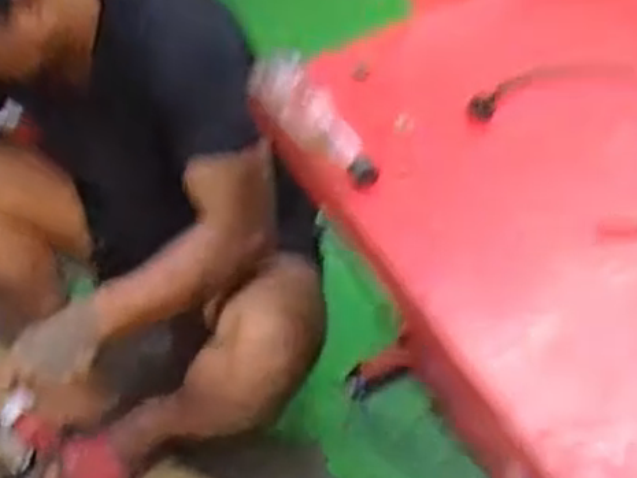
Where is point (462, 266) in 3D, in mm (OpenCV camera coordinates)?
(124, 24, 868)

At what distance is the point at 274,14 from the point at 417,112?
69.4 centimetres

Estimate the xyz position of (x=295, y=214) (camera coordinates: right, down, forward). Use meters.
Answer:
(-0.032, -0.034, 1.415)

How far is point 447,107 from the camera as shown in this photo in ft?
3.384

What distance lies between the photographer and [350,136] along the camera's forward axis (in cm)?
99.3

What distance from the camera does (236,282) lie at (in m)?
1.296

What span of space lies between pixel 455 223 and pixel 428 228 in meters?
0.025

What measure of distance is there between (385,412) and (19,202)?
618mm

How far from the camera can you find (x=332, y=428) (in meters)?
1.502

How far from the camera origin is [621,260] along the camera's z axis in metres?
0.841

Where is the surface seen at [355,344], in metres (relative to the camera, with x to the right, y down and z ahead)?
(0.056, 0.161, 1.544)

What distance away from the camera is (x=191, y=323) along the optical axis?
1300mm

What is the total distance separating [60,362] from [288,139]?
0.454 m

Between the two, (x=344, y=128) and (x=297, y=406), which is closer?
(x=344, y=128)

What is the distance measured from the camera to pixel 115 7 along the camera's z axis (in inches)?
48.54

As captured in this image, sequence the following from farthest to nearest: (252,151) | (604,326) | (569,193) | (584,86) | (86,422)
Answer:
(86,422) → (252,151) → (584,86) → (569,193) → (604,326)

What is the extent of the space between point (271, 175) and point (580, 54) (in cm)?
42.0

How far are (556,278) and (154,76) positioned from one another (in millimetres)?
645

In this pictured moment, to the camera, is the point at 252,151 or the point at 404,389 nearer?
the point at 252,151

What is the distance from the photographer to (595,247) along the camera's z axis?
85.7 centimetres

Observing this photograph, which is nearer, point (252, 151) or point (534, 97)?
point (534, 97)

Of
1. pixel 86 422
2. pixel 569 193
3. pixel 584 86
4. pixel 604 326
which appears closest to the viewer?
pixel 604 326

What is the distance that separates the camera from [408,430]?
148.7 cm
